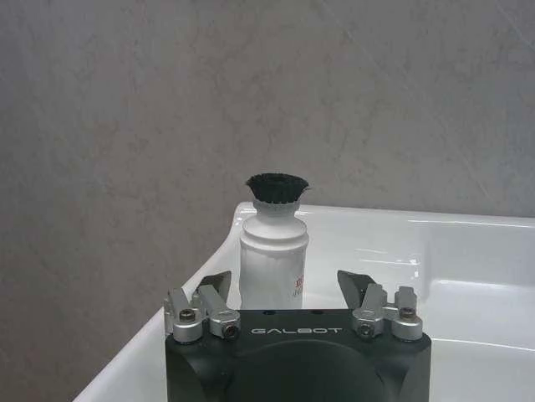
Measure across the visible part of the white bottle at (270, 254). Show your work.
Actual size ≈ 3.5 cm
Edges: (241, 254), (304, 256)
Size in the image = √((304 - 241)² + (256 - 254)²) = 63 px
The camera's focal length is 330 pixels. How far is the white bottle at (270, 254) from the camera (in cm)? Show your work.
Distance from the camera = focal length · actual size / size in the image = 330 · 3.5 / 63 = 18.3 cm
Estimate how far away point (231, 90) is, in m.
0.381
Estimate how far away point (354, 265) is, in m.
0.345
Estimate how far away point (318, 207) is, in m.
0.388
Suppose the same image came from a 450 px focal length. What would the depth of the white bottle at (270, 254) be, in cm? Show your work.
Distance from the camera = focal length · actual size / size in the image = 450 · 3.5 / 63 = 25.0 cm
